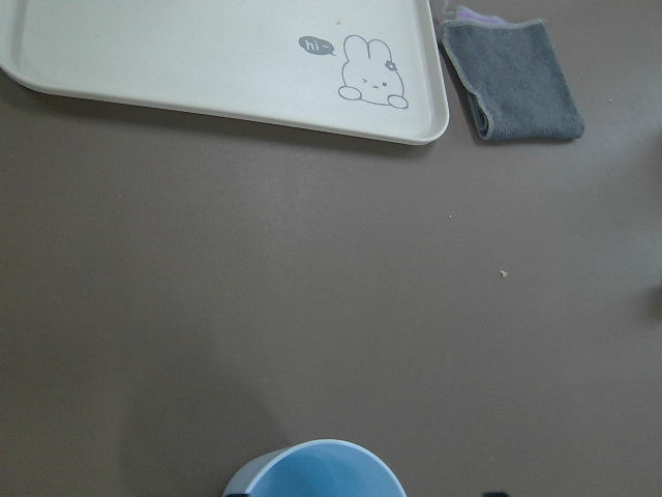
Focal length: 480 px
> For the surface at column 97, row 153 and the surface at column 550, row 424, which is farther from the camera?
surface at column 550, row 424
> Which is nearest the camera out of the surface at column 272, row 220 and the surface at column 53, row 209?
surface at column 53, row 209
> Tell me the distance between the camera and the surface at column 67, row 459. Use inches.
9
